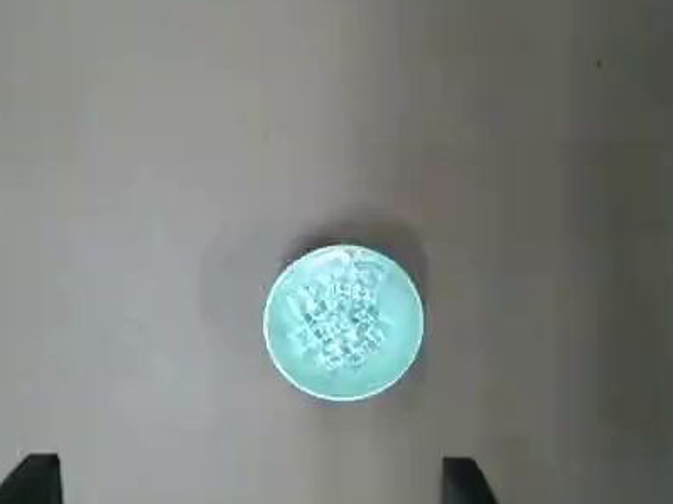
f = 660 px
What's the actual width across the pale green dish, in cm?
13.8 cm.

